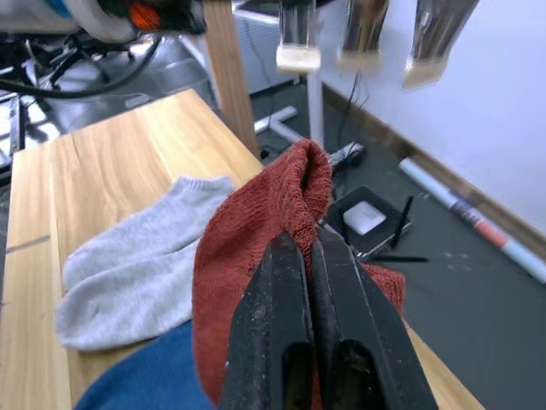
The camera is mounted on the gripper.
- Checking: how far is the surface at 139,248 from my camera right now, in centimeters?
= 32.7
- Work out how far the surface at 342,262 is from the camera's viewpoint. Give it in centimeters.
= 7.5
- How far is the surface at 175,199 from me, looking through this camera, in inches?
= 14.6
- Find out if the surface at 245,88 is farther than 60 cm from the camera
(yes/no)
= no
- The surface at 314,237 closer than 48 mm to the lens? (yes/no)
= no
